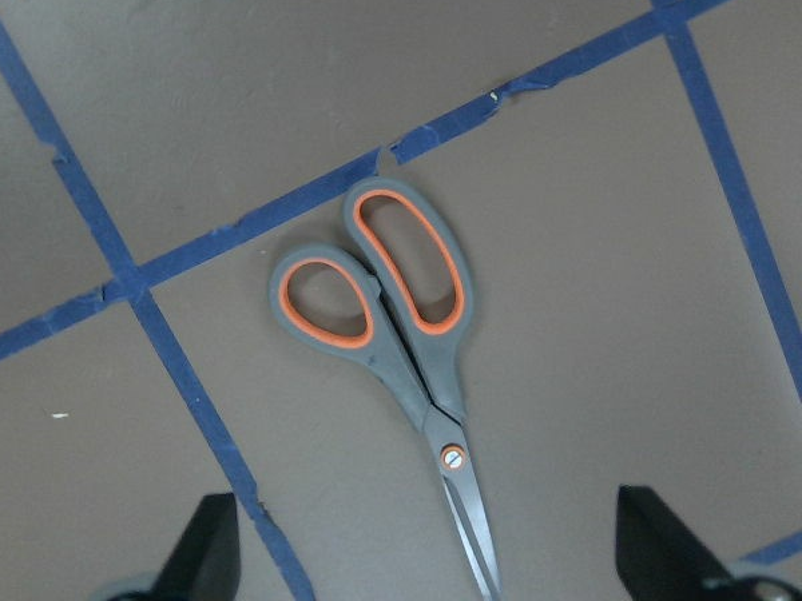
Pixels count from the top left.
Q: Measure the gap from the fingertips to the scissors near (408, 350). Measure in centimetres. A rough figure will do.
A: 11 cm.
